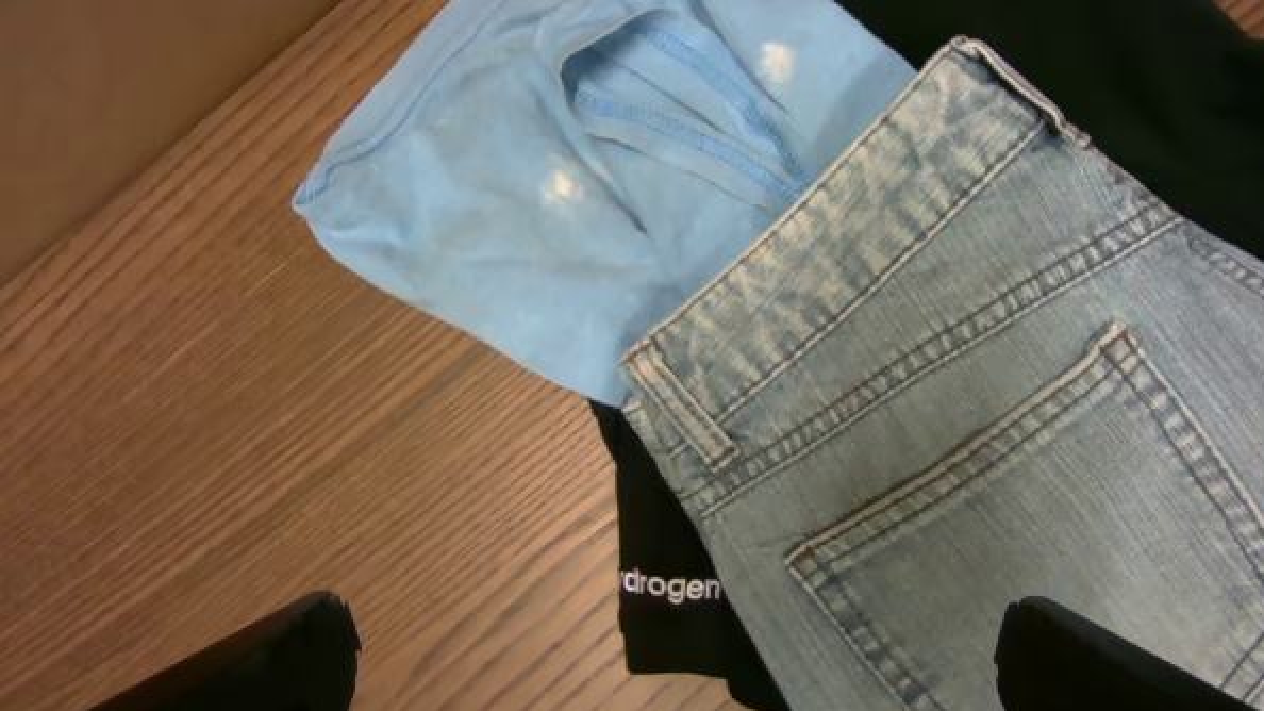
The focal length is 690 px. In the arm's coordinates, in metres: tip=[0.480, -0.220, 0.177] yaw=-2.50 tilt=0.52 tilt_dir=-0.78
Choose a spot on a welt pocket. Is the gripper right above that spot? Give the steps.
Welt pocket: at (1086, 509)
Going straight down, the gripper lands at: (712, 517)
Offset right in the picture ≈ 0.121 m
Offset up in the picture ≈ 0.006 m
Picture right, in the arm's axes = (cos(yaw), sin(yaw)) = (cos(-2.50), sin(-2.50)) = (-0.801, -0.598)
Picture up, in the arm's axes = (-sin(yaw), cos(yaw)) = (0.598, -0.801)
Move = offset right × picture right + offset up × picture up = 0.121 × (-0.801, -0.598) + 0.006 × (0.598, -0.801) = (-0.093, -0.077) m
Goal = tip + move = (0.480, -0.220) + (-0.093, -0.077) = (0.387, -0.297) m
Distance to move = √((-0.093)² + (-0.077)²) = 0.121 m
Lined up (within 0.02 m)? 0.121 ≥ 0.02, so no
